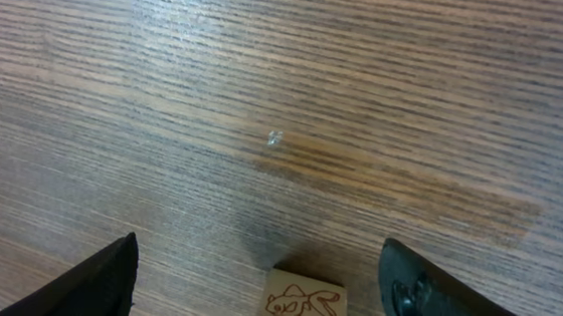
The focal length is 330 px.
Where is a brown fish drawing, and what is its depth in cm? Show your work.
Position in the image: (307, 299)
Opposite edges: (268, 299), (338, 299)
Apparent size = 338 - 268 = 70 px
Actual size ≈ 2.6 cm
Distance = focal length * actual size / apparent size = 330 * 2.6 / 70 = 12.3 cm
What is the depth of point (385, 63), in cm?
10.5
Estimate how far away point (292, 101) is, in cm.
11.6
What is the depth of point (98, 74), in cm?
13.4
